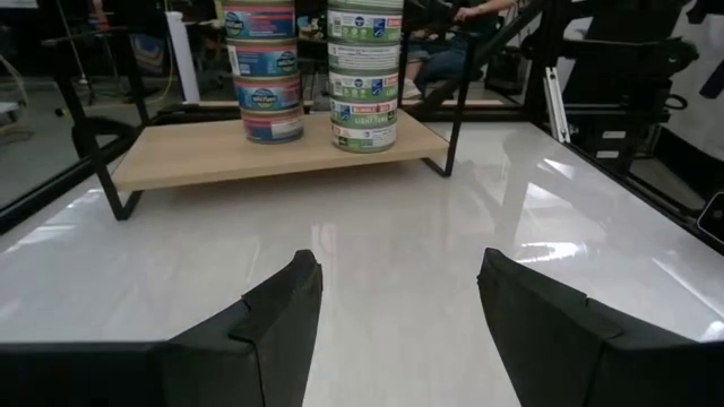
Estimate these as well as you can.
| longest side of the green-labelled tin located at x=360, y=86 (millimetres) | 81 |
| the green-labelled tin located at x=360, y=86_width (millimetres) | 34 |
